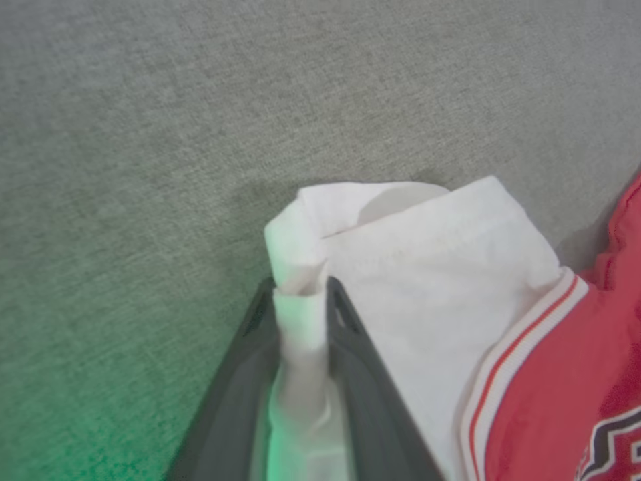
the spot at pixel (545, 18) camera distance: 0.175 m
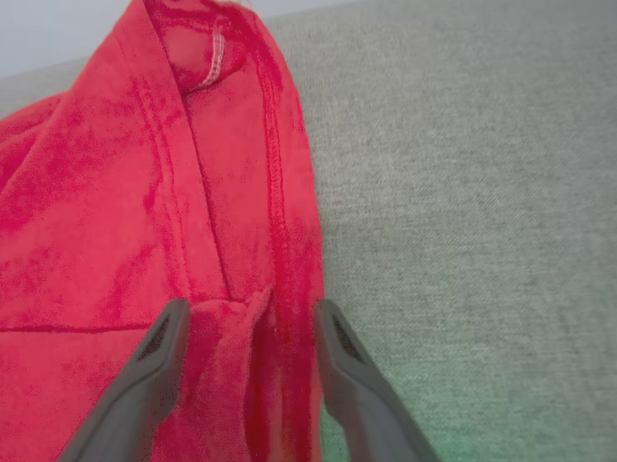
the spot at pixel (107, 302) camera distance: 0.113 m
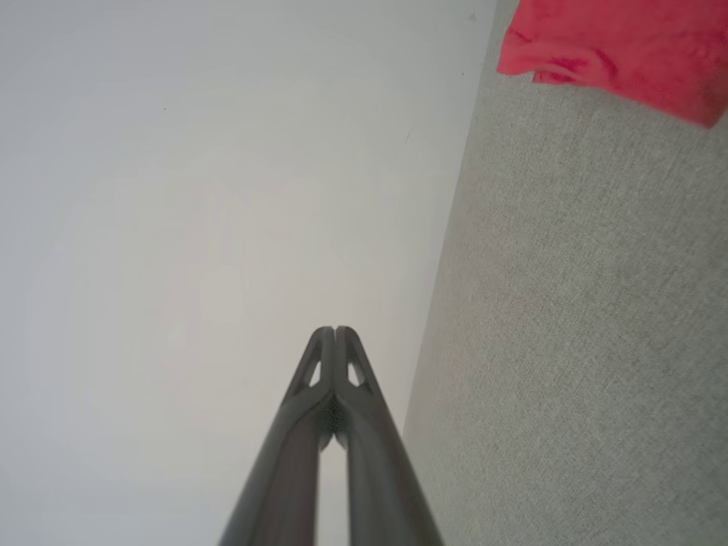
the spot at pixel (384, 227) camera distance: 0.575 m
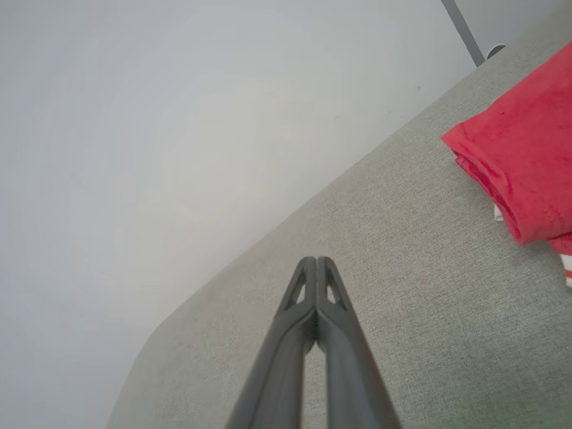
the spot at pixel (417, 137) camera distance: 0.318 m
